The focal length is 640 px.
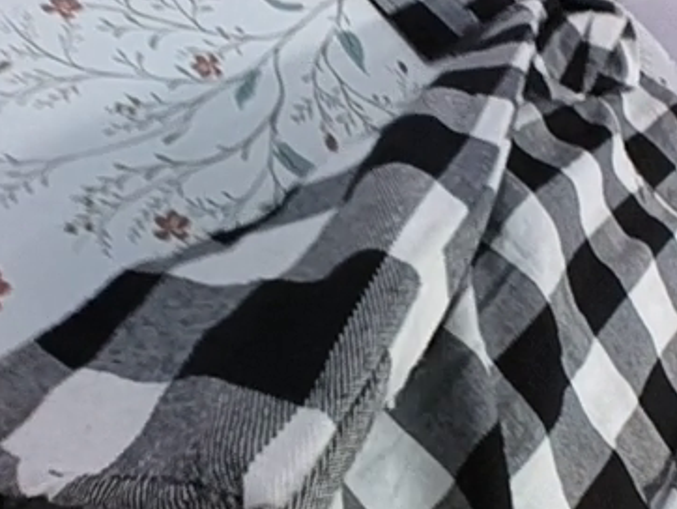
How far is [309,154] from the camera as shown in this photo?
28.5 cm

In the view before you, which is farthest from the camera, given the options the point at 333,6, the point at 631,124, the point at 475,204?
the point at 631,124

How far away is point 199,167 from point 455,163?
0.367 ft

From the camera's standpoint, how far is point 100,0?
0.897 ft

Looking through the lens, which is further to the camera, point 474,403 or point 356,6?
point 356,6

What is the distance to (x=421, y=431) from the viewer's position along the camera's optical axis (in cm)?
22.6

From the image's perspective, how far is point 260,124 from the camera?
280mm

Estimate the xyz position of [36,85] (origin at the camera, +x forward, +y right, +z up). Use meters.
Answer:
(0.237, -0.125, 0.069)

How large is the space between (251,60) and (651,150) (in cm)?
29.2

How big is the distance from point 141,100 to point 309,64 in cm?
9.5

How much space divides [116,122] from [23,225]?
63 millimetres

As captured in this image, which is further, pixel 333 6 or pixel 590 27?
pixel 590 27

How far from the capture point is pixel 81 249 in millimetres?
215

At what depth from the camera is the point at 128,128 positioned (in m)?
0.247

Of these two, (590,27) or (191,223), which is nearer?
(191,223)

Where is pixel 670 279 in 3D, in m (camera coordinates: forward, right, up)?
(0.353, 0.202, -0.018)

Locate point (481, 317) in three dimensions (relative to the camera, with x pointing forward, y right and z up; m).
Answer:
(0.269, 0.061, -0.027)

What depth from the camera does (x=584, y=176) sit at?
1.118 ft

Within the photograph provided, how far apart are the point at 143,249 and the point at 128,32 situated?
0.114 metres

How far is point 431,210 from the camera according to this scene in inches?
6.73

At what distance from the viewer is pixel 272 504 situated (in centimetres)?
8.8

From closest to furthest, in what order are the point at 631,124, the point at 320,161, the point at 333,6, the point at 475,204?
the point at 475,204
the point at 320,161
the point at 333,6
the point at 631,124
